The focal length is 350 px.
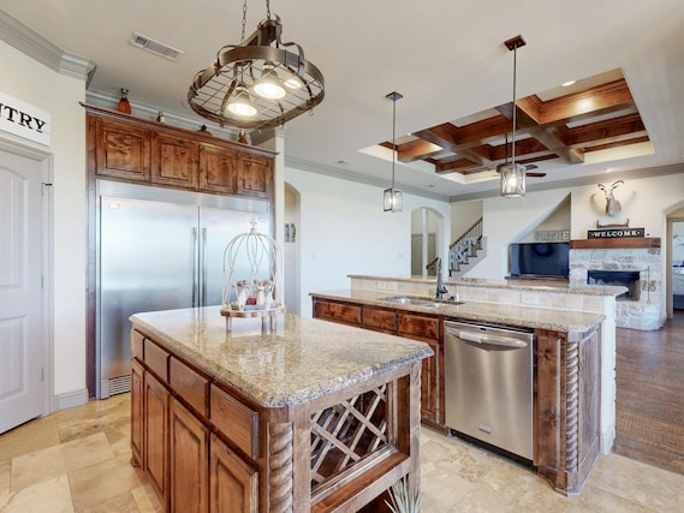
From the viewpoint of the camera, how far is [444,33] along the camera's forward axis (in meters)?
2.45

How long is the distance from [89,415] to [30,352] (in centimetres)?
66

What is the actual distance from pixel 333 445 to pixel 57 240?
2947 millimetres

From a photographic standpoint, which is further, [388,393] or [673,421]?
[673,421]

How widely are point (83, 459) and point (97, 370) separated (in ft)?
3.53

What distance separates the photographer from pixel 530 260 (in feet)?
27.4

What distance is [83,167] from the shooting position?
10.1 feet

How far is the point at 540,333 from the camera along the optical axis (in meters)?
1.99

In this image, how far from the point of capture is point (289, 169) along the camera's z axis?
5.67m

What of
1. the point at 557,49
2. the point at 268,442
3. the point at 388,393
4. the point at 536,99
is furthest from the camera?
the point at 536,99

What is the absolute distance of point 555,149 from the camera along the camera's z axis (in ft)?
15.8

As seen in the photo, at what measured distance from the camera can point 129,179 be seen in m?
3.33

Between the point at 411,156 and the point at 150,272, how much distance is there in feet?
13.0

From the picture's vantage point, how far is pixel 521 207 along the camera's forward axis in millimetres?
7719

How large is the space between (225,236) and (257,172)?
2.93 ft

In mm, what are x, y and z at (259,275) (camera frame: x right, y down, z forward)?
(-1011, 237, 4353)

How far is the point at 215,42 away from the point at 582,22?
8.41 feet

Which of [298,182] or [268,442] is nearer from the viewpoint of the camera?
[268,442]

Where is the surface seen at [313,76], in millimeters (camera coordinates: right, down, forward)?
(-117, -746, 1461)

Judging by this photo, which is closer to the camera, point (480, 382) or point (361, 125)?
point (480, 382)

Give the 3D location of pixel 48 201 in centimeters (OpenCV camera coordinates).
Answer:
(-233, -44, 289)

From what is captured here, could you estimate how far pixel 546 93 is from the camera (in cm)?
369

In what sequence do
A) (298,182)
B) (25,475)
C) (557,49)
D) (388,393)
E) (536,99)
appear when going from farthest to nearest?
(298,182), (536,99), (557,49), (25,475), (388,393)
